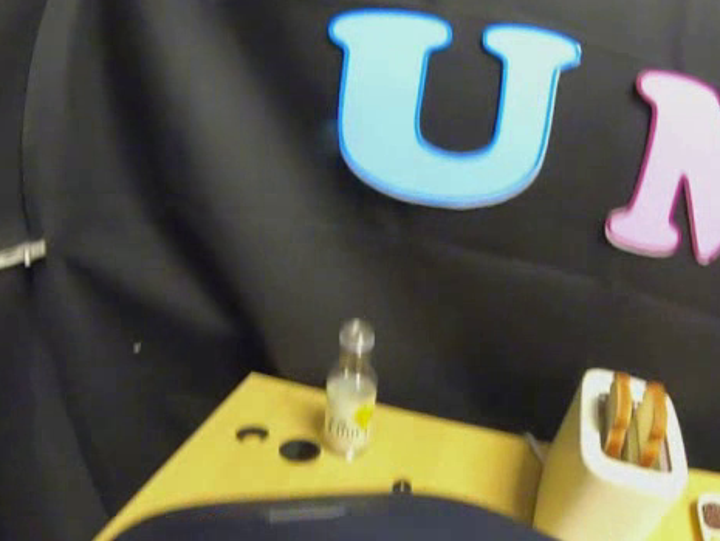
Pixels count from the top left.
[INFO] point column 383, row 154 depth (cm): 71
[INFO] point column 387, row 14 depth (cm): 65
[INFO] point column 270, row 338 depth (cm): 81
[INFO] point column 110, row 439 depth (cm): 82
[INFO] point column 418, row 53 depth (cm): 65
